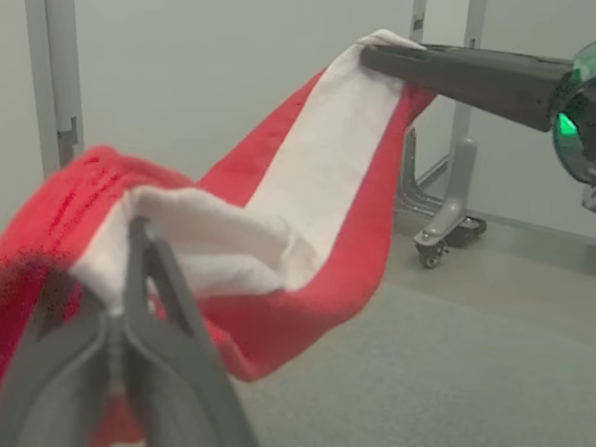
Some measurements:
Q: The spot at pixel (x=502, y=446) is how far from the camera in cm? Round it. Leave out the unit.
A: 48
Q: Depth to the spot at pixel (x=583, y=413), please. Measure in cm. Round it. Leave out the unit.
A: 53
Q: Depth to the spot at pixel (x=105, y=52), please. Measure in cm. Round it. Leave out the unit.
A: 74
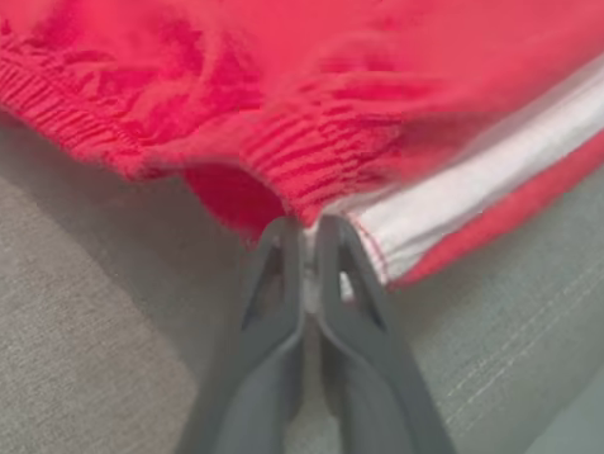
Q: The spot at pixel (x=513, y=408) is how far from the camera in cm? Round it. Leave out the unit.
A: 25
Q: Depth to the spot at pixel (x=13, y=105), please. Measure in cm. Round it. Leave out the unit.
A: 20
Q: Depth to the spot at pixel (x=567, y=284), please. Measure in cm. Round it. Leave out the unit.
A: 26
